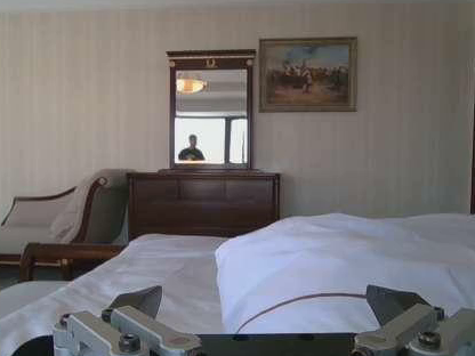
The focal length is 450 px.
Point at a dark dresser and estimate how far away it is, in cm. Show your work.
Location: (224, 203)
Edges: (129, 205), (279, 200)
Size in pixels = √((279 - 129)² + (205 - 200)²) = 150 px
Actual size ≈ 114.8 cm
Depth = focal length × actual size / size in pixels = 450 × 114.8 / 150 = 344.4 cm
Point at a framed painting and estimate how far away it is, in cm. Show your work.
Location: (308, 74)
Edges: (260, 74), (355, 74)
Size in pixels = 355 - 260 = 95 px
Actual size ≈ 78.2 cm
Depth = focal length × actual size / size in pixels = 450 × 78.2 / 95 = 370.4 cm
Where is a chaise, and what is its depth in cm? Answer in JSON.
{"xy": [85, 213], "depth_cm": 322.1}
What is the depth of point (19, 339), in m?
0.817
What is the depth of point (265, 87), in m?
3.774
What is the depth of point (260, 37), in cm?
376.4
